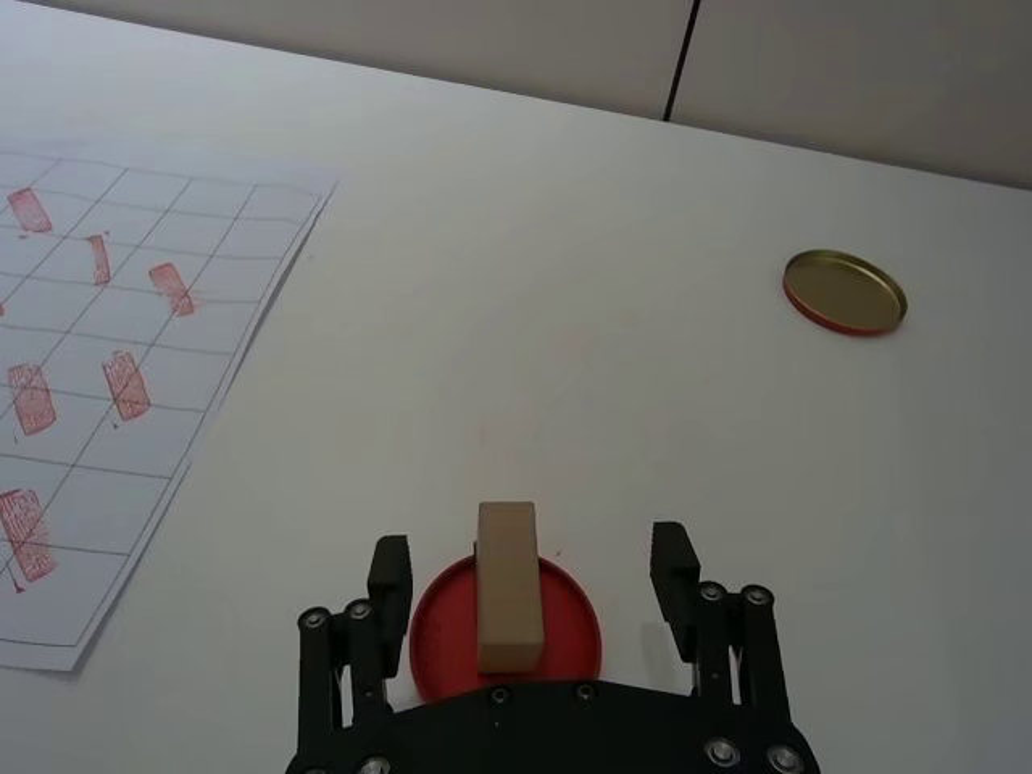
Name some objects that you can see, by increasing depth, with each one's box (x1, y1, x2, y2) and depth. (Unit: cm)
1. wooden block: [476, 501, 543, 672], 17.5 cm
2. red round lid: [410, 556, 601, 701], 20.4 cm
3. white grid paper: [0, 142, 334, 669], 32.0 cm
4. gold jar lid: [784, 250, 908, 335], 33.9 cm

